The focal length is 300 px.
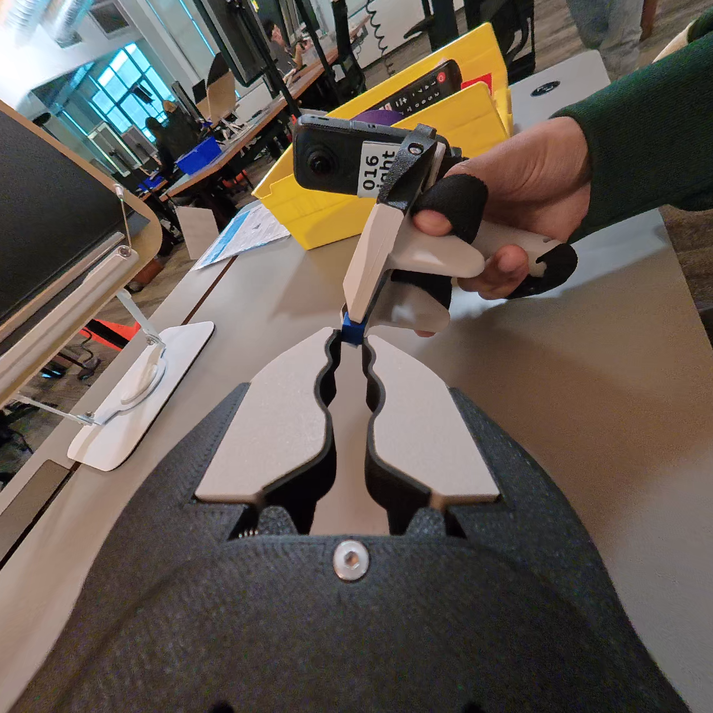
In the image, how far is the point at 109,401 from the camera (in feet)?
1.465

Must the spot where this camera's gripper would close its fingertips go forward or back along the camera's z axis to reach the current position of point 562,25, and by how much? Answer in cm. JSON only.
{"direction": "forward", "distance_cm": 239.6}

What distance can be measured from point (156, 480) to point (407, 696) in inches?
2.39

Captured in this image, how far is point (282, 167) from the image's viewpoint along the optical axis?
43.2 centimetres

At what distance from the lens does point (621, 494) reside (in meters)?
0.138

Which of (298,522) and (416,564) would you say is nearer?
(416,564)

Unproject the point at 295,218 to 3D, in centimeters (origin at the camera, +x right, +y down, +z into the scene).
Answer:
(-8.2, -18.5, 40.2)

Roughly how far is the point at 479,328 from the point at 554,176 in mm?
102

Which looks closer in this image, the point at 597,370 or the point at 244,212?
the point at 597,370

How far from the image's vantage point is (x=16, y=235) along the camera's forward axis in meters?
0.281

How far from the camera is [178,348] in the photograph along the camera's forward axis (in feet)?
1.472

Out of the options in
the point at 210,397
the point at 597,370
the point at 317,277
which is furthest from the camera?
the point at 317,277

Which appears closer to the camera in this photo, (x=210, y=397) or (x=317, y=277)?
(x=210, y=397)

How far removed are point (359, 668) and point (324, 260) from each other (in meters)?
0.414

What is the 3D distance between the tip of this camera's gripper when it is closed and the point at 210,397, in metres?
0.261

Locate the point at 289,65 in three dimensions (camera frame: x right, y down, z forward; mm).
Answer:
(-668, -2903, 2981)

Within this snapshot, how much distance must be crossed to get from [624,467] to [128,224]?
48.1 centimetres

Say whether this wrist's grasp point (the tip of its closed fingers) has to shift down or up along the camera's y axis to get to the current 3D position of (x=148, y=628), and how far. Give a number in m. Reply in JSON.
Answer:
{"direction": "down", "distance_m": 0.048}

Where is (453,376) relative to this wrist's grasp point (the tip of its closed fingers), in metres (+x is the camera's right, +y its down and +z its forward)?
(0.071, 0.024, 0.071)

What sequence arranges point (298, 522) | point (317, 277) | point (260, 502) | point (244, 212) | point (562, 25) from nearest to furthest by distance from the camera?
point (260, 502) < point (298, 522) < point (317, 277) < point (244, 212) < point (562, 25)

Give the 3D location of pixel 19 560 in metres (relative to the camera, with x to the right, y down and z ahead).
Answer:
(-0.360, 0.218, 0.319)

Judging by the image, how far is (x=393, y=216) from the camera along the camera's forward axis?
0.447 feet

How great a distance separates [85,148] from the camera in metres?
4.686

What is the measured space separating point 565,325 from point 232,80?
3005mm

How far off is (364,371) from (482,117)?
28.5cm

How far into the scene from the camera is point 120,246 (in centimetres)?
32.2

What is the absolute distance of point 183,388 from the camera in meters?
0.380
